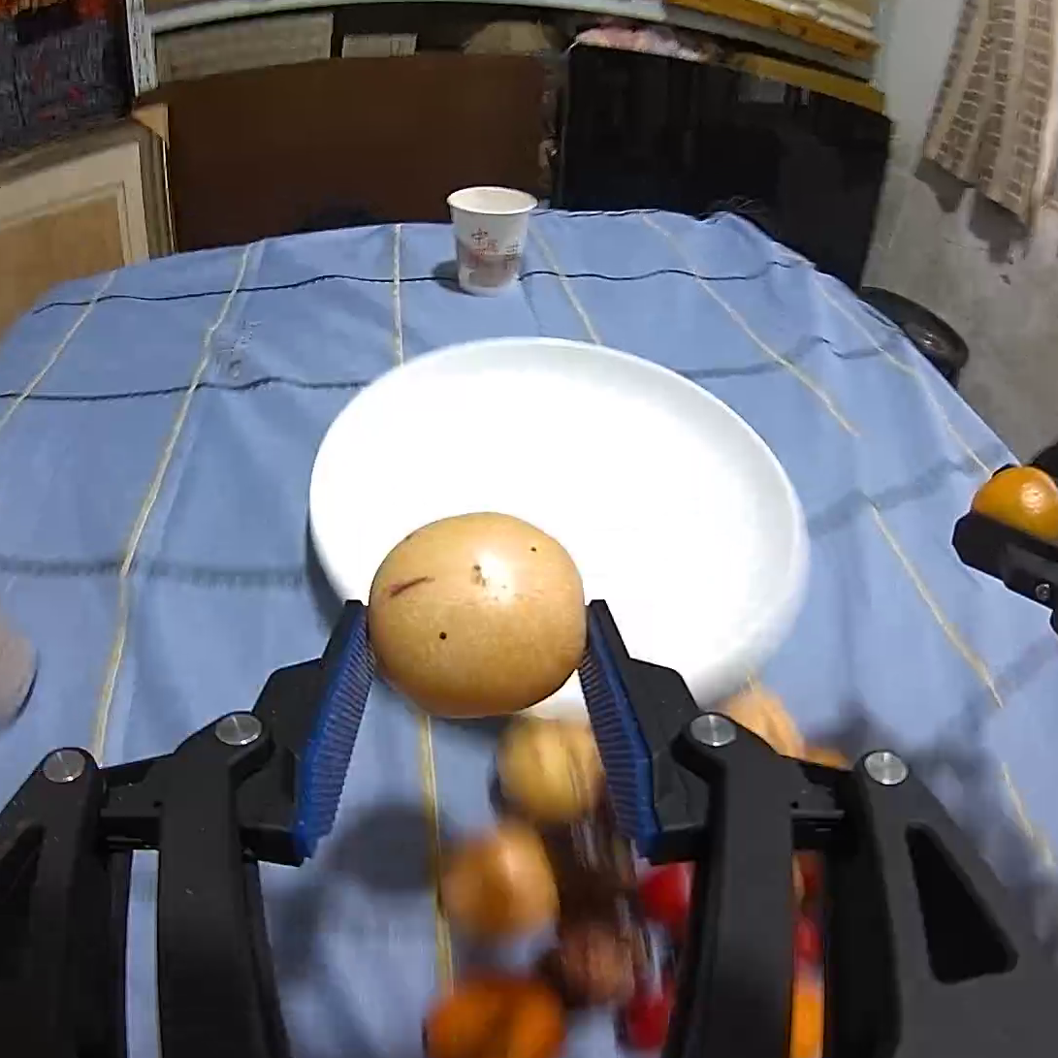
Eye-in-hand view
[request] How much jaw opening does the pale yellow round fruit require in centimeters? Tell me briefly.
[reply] Just about 4.1 centimetres.
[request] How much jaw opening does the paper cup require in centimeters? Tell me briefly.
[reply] Just about 6.1 centimetres.
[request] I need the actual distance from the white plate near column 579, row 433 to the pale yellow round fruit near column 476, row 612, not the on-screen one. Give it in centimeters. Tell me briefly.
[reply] Roughly 27.5 centimetres.
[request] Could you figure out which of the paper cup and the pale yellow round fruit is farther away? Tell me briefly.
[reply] The paper cup, I'd say.
